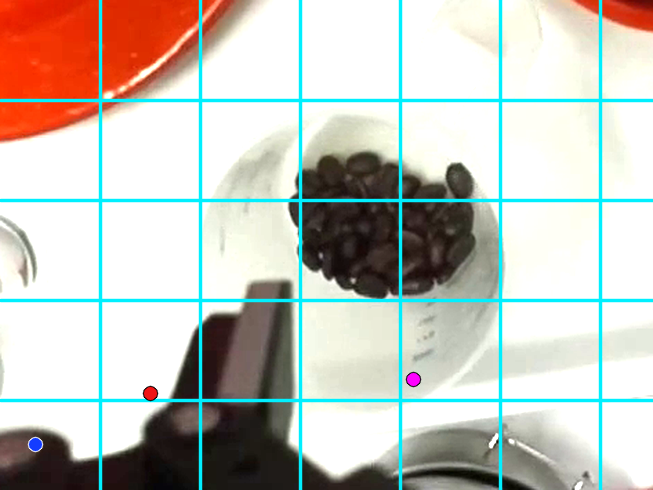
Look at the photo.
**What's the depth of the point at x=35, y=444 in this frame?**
Its depth is about 11.2 centimeters.

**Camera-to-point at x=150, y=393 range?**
The camera is 37.9 centimeters from the point at x=150, y=393.

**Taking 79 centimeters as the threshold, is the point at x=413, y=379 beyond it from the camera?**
No

